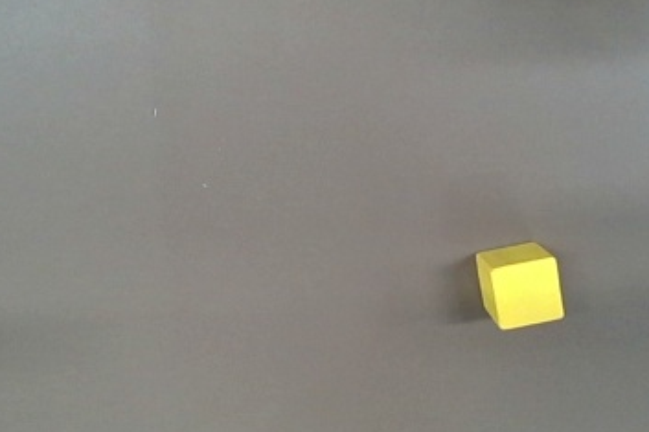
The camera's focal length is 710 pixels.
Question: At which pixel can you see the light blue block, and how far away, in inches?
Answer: I can't see the light blue block here.

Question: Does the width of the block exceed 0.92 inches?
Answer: Yes.

